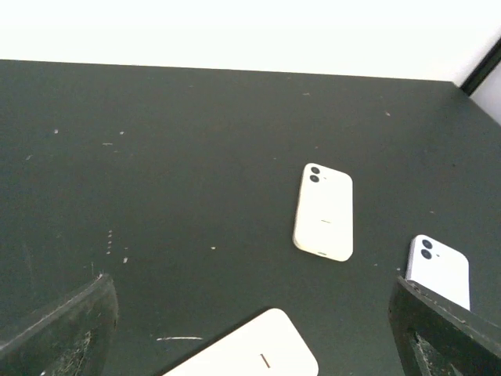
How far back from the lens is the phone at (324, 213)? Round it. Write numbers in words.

Forty-one centimetres

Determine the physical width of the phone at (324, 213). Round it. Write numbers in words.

Eight centimetres

